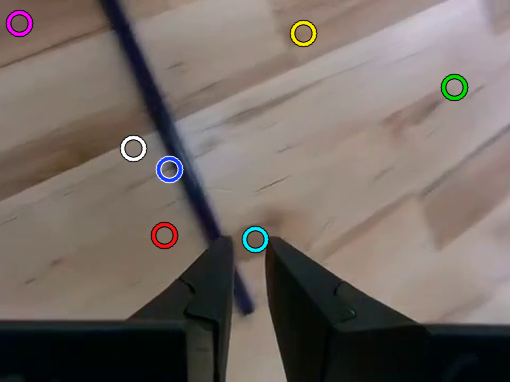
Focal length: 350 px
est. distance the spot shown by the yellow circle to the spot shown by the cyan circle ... 10.5 cm
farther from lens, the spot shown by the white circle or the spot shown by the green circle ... The spot shown by the green circle
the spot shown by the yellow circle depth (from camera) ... 17.5 cm
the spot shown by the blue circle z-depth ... 14.7 cm
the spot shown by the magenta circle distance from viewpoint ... 12.2 cm
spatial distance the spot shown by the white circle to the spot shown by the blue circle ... 1.8 cm
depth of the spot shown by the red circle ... 14.6 cm
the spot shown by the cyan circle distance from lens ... 16.5 cm
